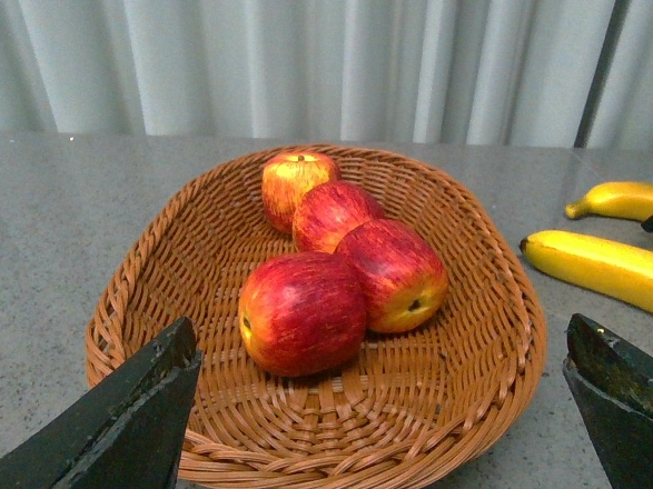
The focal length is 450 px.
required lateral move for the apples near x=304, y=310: Left
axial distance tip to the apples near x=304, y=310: 0.10 meters
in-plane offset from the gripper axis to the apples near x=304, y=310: 0.02 meters left, 0.08 meters down
